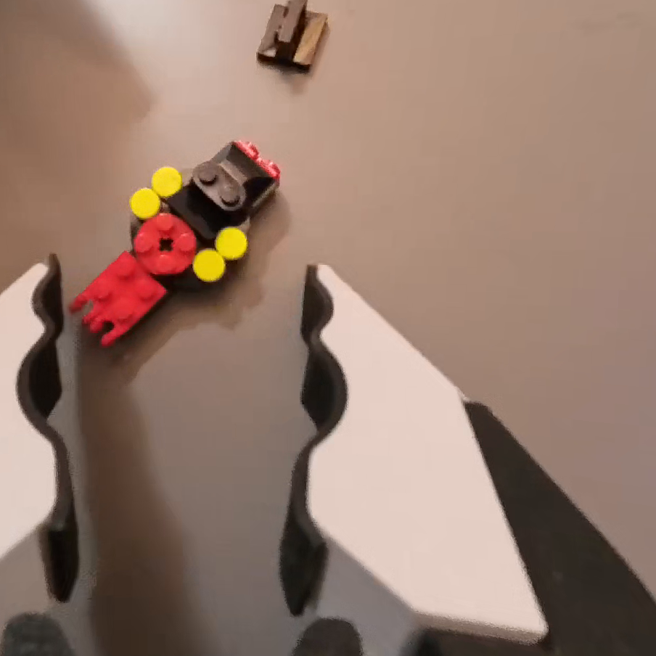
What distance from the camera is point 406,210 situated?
0.546ft

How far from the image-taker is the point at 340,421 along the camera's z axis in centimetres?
9.0

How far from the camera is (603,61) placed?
0.579ft

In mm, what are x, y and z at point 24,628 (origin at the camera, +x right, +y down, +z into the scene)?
(-31, 31, 54)

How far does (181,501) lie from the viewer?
0.150 meters

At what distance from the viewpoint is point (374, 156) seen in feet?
0.550

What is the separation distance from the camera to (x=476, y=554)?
7.5 cm

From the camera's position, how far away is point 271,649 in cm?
14.7

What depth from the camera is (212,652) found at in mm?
145

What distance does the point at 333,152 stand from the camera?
6.57 inches
